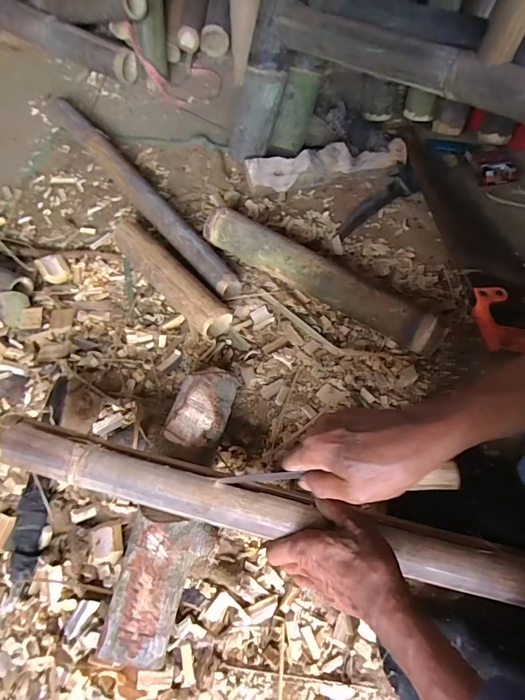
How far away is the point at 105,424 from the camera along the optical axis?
1.861 feet

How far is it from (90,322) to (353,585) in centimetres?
51.9

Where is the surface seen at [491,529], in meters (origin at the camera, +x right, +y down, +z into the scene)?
(0.254, 0.199, 0.446)

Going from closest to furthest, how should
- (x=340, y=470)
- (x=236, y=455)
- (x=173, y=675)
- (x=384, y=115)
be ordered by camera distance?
(x=340, y=470) → (x=173, y=675) → (x=236, y=455) → (x=384, y=115)

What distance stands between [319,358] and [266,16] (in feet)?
1.808

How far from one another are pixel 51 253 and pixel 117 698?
642 millimetres

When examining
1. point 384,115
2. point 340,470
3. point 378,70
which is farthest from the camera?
point 384,115

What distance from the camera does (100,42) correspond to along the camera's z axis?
2.888ft

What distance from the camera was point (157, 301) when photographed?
66.4 centimetres

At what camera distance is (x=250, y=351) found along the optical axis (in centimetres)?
61.5

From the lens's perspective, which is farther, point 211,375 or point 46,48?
point 46,48

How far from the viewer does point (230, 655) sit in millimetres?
436

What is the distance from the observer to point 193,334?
0.627m

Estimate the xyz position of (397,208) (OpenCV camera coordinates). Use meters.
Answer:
(0.251, -0.264, 0.749)

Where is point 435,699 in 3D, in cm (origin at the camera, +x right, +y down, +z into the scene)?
(12.3, 24.8, 28.5)

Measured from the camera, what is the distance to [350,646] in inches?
17.31

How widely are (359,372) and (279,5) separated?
1.916 ft

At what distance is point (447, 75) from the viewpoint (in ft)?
1.859

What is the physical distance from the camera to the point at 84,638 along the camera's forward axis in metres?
0.435

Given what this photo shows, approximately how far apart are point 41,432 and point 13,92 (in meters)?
0.917

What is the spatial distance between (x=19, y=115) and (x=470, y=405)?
1.088 metres

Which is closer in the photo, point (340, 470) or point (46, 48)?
point (340, 470)
